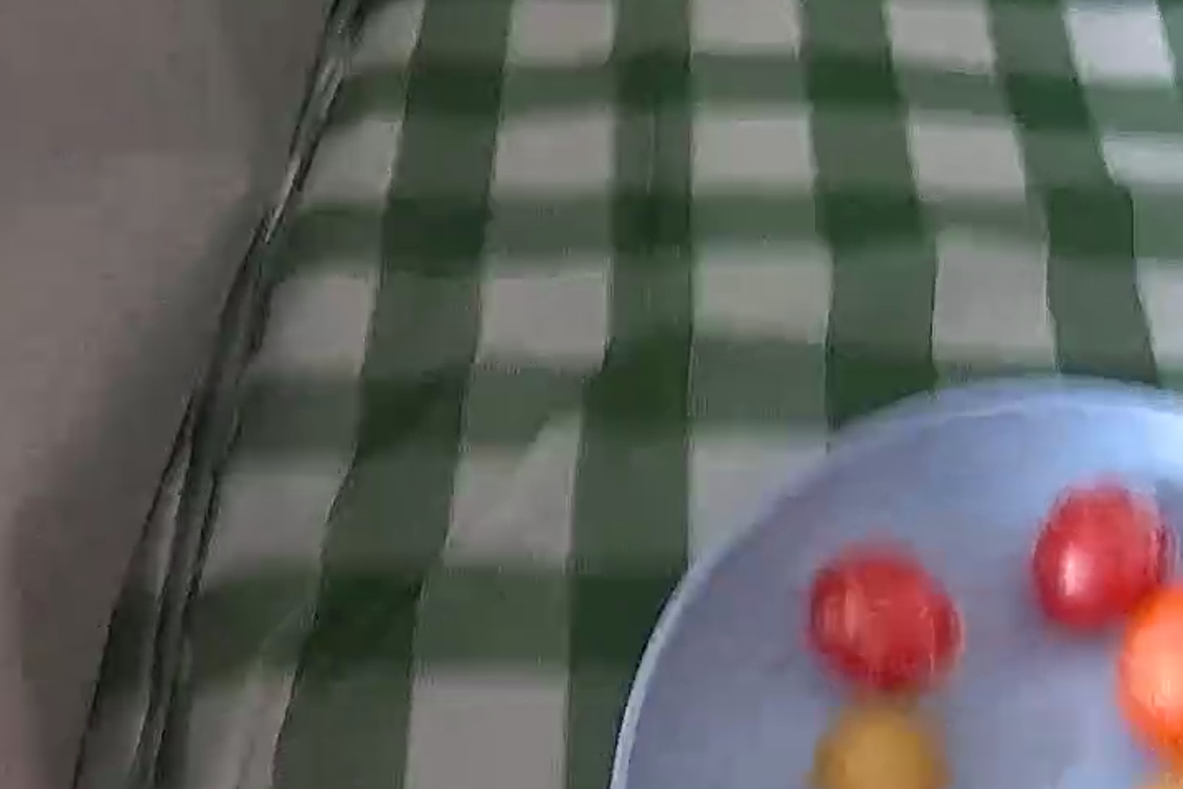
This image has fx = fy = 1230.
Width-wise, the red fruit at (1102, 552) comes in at thirty-two millimetres.
